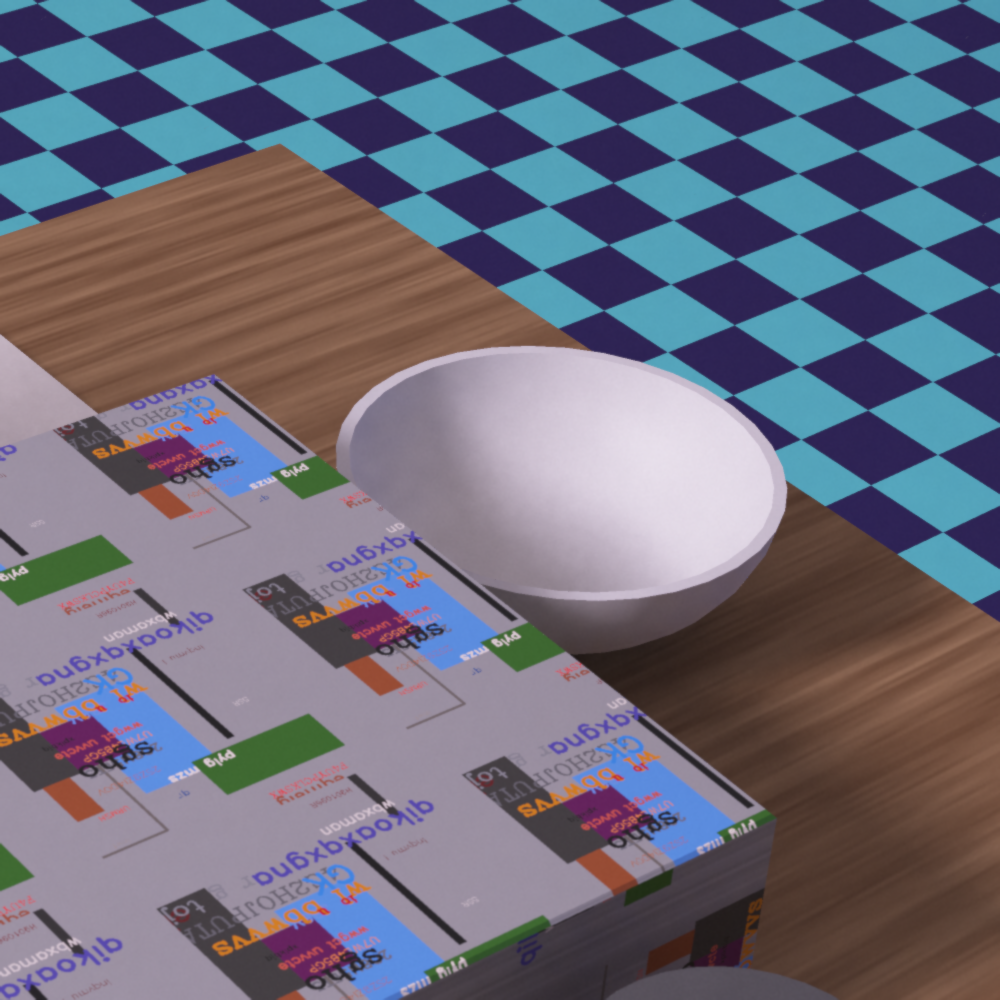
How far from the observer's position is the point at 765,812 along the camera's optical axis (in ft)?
2.304

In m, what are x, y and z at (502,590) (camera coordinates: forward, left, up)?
(0.788, -0.001, -0.019)

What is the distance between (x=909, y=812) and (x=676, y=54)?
6.166 ft

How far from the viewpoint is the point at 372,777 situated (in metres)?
0.700

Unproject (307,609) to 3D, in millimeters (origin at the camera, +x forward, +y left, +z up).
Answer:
(743, 39, -22)

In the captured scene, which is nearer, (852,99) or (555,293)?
(555,293)

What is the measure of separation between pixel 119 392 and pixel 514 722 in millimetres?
217

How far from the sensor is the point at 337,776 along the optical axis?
69.9 centimetres

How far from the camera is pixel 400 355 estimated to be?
0.926m

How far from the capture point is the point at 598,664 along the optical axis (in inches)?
32.55

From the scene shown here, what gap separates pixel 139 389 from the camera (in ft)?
2.961

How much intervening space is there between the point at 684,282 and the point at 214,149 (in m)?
0.333

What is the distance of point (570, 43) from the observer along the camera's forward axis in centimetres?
263.2

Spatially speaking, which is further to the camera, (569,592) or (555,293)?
(555,293)

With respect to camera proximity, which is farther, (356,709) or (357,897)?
(356,709)

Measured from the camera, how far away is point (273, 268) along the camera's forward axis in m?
0.956
